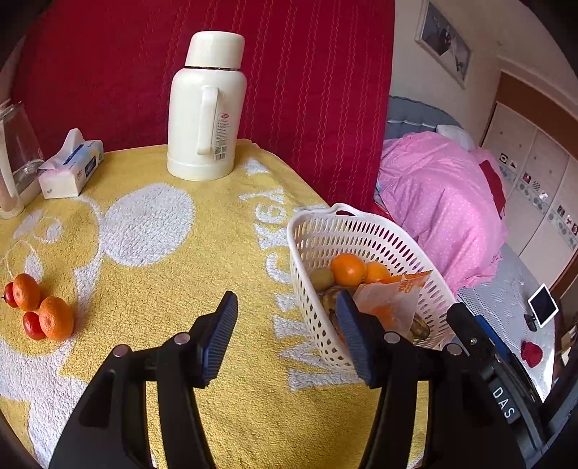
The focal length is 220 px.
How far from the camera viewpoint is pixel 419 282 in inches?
5.96

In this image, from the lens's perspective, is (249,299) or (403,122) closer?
(249,299)

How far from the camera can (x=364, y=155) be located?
0.963 metres

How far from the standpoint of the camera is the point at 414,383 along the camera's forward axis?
51mm

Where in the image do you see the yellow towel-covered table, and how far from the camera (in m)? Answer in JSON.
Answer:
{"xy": [173, 288], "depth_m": 0.191}

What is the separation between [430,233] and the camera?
85.1 centimetres

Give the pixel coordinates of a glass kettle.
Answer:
(16, 154)

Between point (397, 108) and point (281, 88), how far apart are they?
3.006ft

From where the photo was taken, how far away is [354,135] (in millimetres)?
892

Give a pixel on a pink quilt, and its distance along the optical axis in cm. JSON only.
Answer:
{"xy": [440, 201], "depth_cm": 82.7}

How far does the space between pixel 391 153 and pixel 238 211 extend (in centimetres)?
120.6

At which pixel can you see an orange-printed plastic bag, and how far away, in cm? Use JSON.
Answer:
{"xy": [393, 295], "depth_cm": 15.2}

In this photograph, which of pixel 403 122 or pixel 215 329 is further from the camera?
pixel 403 122

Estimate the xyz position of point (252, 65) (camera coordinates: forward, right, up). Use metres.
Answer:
(0.602, -0.120, 0.607)

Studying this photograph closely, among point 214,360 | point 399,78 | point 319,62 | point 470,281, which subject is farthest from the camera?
point 399,78

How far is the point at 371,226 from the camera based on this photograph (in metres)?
0.250

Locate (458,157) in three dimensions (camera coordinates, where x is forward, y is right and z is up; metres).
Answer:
(0.953, 1.009, 0.471)

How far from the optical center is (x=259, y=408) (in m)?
0.133

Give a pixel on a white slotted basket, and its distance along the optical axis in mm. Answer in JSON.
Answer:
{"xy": [365, 231], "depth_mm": 251}

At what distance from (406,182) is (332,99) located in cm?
57.3

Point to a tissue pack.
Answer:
(70, 169)

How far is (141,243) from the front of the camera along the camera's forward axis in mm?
217

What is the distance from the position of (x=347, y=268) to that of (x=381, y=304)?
0.078 metres
